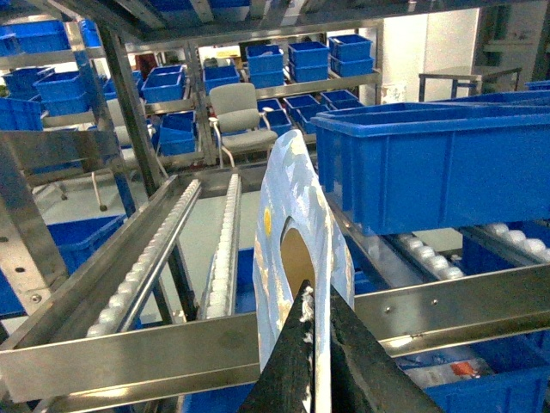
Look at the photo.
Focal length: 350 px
1. Estimate the distance between the camera and the surface at (261, 275).
approx. 17.5 centimeters
2. Depth reading at the surface at (525, 342)?
approx. 81.1 centimeters
3. Estimate depth: the surface at (328, 357).
approx. 7.3 centimeters
